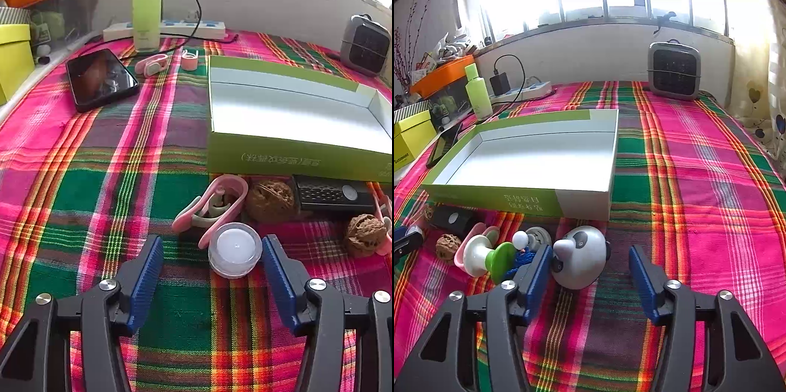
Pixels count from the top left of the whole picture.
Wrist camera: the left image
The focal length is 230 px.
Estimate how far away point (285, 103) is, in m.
0.238
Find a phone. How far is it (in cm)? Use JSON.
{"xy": [100, 79], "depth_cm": 23.2}
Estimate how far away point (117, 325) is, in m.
0.061
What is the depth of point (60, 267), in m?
0.109
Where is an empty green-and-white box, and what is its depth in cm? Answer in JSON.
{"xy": [316, 159], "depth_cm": 15.0}
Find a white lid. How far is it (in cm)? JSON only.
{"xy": [235, 250], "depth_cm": 11.1}
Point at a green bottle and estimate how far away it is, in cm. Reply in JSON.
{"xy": [147, 10], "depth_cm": 27.1}
